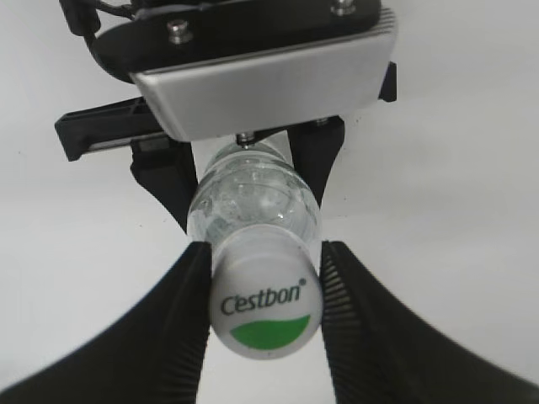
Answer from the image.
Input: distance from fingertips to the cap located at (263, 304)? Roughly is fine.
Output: Around 20 mm
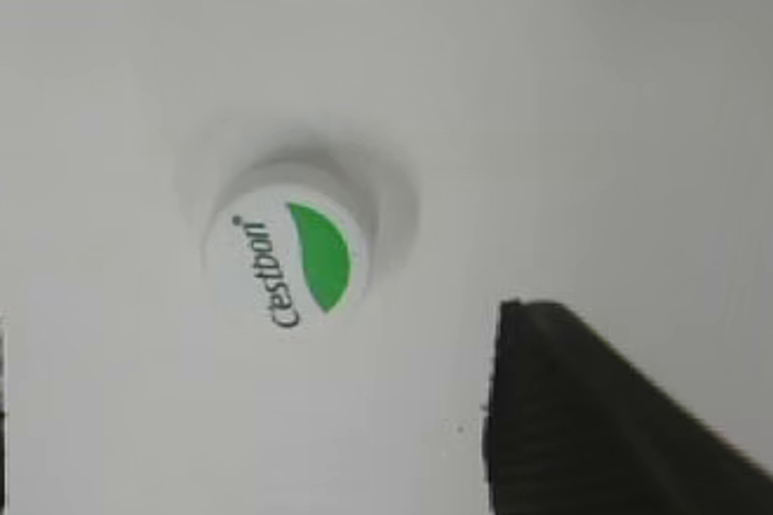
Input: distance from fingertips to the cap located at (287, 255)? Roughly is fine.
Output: Around 83 mm
